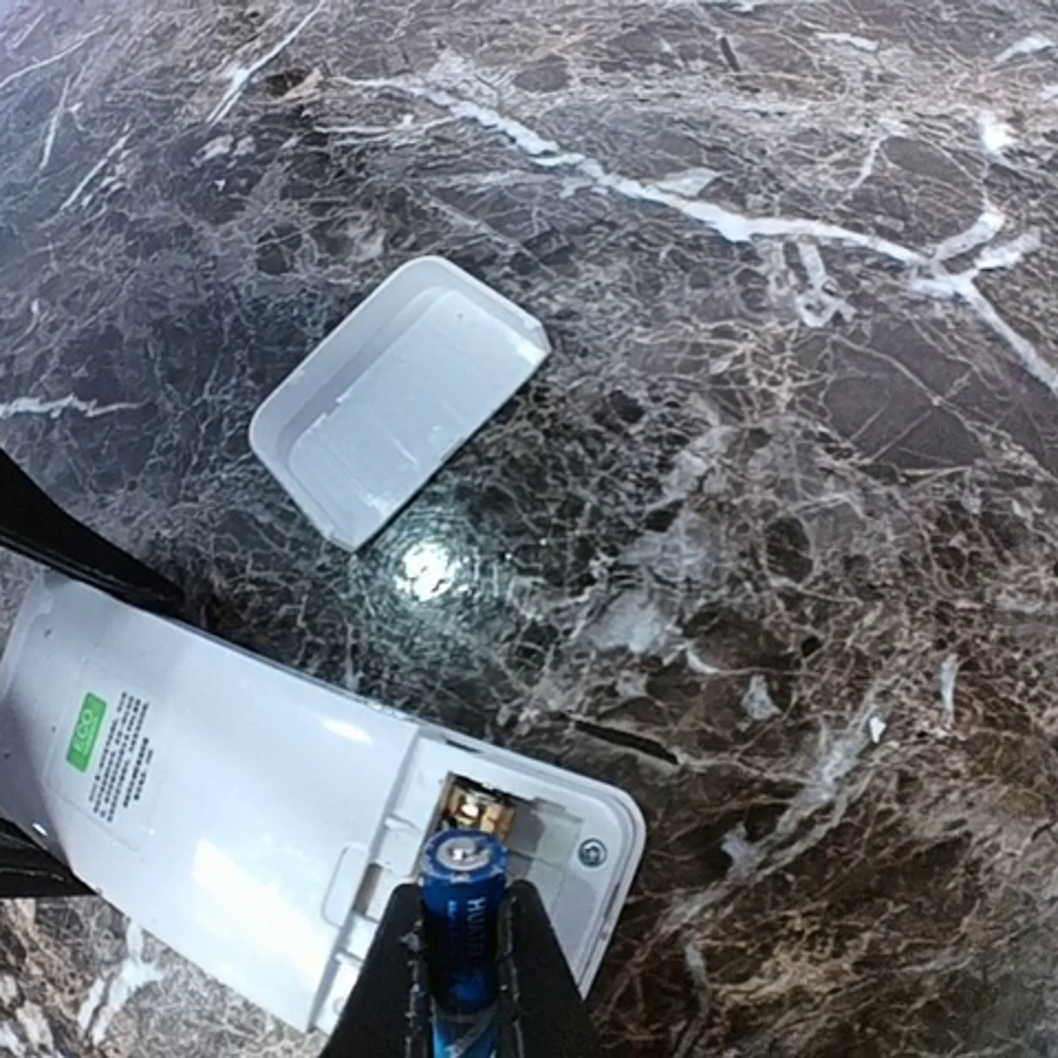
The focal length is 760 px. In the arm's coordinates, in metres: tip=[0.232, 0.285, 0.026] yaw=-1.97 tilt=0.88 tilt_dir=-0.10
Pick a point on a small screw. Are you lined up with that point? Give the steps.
Small screw: at (591, 854)
Spot straight below the gripper: (462, 914)
Error right in the picture ~ 0.016 m
Error up in the picture ~ 0.008 m
Picture right, in the arm's axes = (cos(yaw), sin(yaw)) = (cos(-1.97), sin(-1.97)) = (-0.389, -0.921)
Picture up, in the arm's axes = (-sin(yaw), cos(yaw)) = (0.921, -0.389)
Move = error right * picture right + error up * picture up = 0.016 * (-0.389, -0.921) + 0.008 * (0.921, -0.389) = (0.001, -0.018) m
Goal = tip + move = (0.232, 0.285) + (0.001, -0.018) = (0.233, 0.267) m
Distance to move = sqrt(0.001**2 + (-0.018)**2) = 0.018 m
Lined up (within 0.02 m)? 0.018 < 0.02, so yes
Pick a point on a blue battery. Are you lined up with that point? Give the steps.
Blue battery: at (463, 860)
Spot straight below the gripper: (462, 914)
Error right in the picture ~ 0.005 m
Error up in the picture ~ 0.009 m
Picture right, in the arm's axes = (cos(yaw), sin(yaw)) = (cos(-1.97), sin(-1.97)) = (-0.389, -0.921)
Picture up, in the arm's axes = (-sin(yaw), cos(yaw)) = (0.921, -0.389)
Move = error right * picture right + error up * picture up = 0.005 * (-0.389, -0.921) + 0.009 * (0.921, -0.389) = (0.006, -0.008) m
Goal = tip + move = (0.232, 0.285) + (0.006, -0.008) = (0.238, 0.277) m
Distance to move = sqrt(0.006**2 + (-0.008)**2) = 0.010 m
Lined up (within 0.02 m)? 0.010 < 0.02, so yes
